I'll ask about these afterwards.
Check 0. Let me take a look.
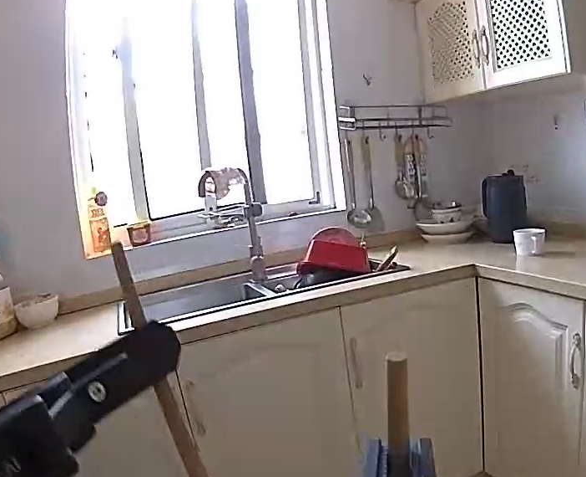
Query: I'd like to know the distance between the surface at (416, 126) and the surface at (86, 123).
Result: ~4 feet
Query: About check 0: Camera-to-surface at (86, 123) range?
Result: ~5 feet
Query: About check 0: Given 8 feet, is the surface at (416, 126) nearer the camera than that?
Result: yes
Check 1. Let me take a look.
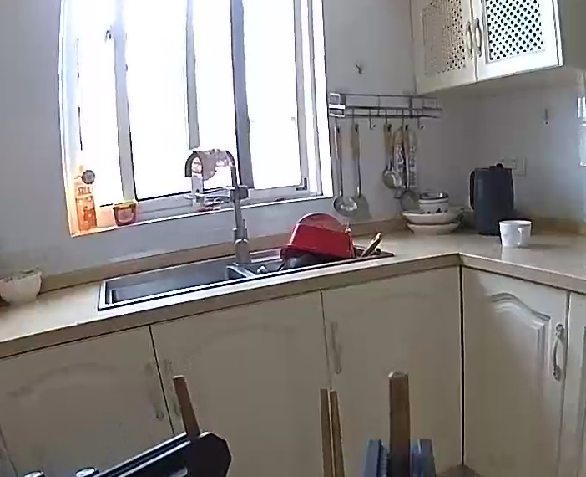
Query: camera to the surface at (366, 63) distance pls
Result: ~6 feet
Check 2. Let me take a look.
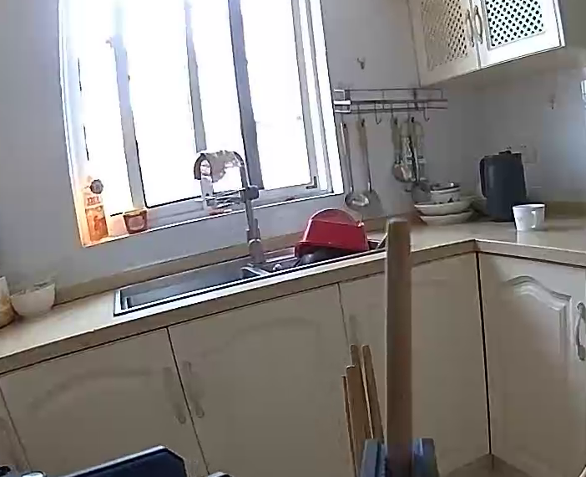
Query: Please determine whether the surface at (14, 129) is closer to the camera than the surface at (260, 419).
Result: no
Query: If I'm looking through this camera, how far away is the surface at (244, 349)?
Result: ~4 feet
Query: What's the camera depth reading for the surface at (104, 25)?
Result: ~5 feet
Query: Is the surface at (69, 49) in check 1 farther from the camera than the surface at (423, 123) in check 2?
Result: no
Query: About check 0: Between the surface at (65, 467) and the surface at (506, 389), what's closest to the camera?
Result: the surface at (65, 467)
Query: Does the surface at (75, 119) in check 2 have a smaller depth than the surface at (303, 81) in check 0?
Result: yes
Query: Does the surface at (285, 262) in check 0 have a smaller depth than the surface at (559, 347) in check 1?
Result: no
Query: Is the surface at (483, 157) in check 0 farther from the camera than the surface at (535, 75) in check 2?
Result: yes
